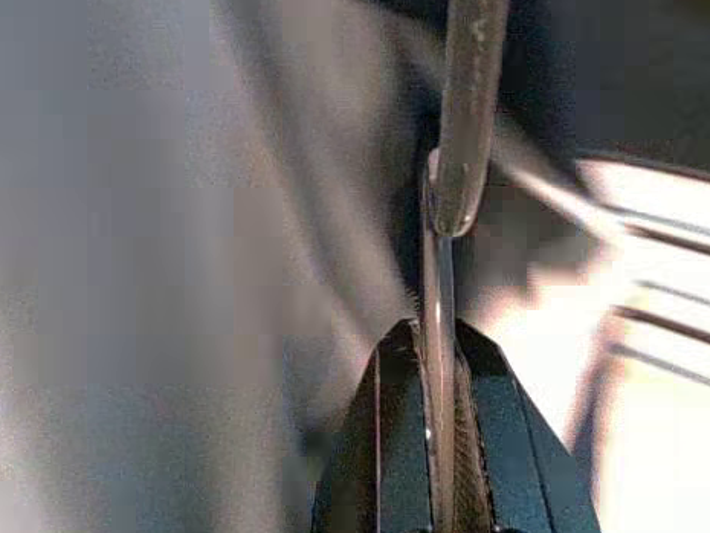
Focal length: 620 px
<question>is the camera less than 53 cm away from point <657, 503>
Return a boolean.</question>
<answer>False</answer>
<question>Determine the distance from point <648, 439> to point <333, 478>.</question>
<answer>~78.2 cm</answer>
<question>How much extra distance from the camera does point <668, 384> have compared with point <333, 478>?</question>
<answer>~69.1 cm</answer>
<question>How far from point <675, 523> is point <657, 503>?</question>
<answer>~2.7 cm</answer>
<question>how far is it point <658, 190> to point <668, 384></question>
<answer>~29.5 cm</answer>
<question>Point <376, 416> — depth?</question>
<answer>~7.9 cm</answer>
<question>I'd like the distance from the camera to point <648, 439>.</question>
<answer>~74.3 cm</answer>
<question>From the camera's point of view, which is nearer: point <658, 190> or point <675, 523>?</question>
<answer>Point <675, 523></answer>
